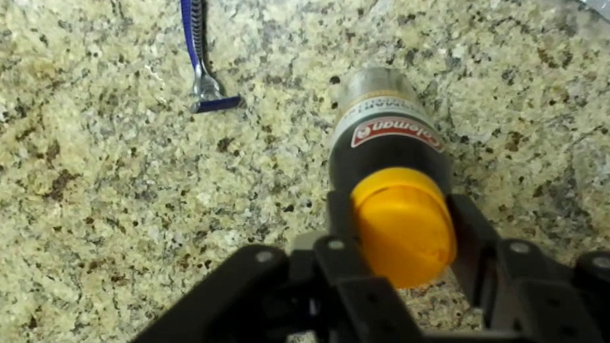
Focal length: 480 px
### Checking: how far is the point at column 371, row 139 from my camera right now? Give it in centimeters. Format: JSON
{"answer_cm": 18.3}

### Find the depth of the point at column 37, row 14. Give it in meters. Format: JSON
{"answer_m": 0.342}

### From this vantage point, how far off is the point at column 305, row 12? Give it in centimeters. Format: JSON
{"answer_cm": 32.1}

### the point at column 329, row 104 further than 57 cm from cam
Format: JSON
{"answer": false}

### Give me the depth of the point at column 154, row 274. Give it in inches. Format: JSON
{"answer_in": 15.2}

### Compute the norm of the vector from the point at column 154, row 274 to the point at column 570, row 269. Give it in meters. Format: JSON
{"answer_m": 0.325}

